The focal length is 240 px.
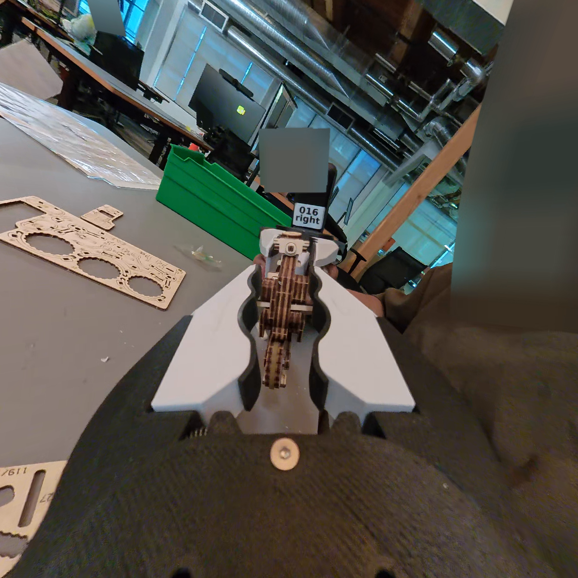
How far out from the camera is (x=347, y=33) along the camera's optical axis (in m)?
3.716

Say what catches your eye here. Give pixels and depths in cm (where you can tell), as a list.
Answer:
- small clear bag (200,253)
- green bin (212,200): 45.6 cm
- grey desk (78,360): 15.9 cm
- wooden model (281,315): 13.5 cm

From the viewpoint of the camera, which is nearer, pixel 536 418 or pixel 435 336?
pixel 536 418

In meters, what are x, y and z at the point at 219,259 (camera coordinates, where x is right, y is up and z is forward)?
(-0.121, 0.052, 0.424)

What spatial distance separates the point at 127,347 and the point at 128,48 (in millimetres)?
4131

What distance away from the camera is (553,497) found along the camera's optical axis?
0.137 m

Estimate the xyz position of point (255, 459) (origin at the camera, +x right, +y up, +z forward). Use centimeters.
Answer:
(-0.7, -3.5, 4.9)

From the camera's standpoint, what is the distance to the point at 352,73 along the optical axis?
3789 millimetres

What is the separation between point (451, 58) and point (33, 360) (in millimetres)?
3319

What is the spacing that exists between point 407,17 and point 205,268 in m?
4.319

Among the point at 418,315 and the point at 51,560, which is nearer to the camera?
the point at 51,560

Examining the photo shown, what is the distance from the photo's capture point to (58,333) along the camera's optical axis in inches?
6.45

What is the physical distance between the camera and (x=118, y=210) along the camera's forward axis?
336mm

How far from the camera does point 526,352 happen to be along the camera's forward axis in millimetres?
199

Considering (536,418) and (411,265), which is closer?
(536,418)

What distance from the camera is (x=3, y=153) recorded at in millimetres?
282

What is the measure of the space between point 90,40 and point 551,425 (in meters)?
4.405

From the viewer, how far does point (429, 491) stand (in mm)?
45
